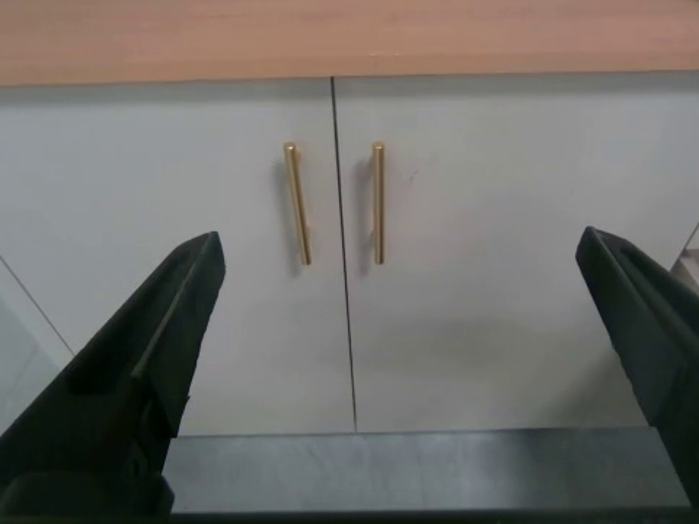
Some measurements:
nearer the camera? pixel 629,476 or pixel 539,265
Pixel 539,265
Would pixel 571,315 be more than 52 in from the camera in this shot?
No
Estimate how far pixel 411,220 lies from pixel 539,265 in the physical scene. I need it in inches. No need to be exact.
~6 in
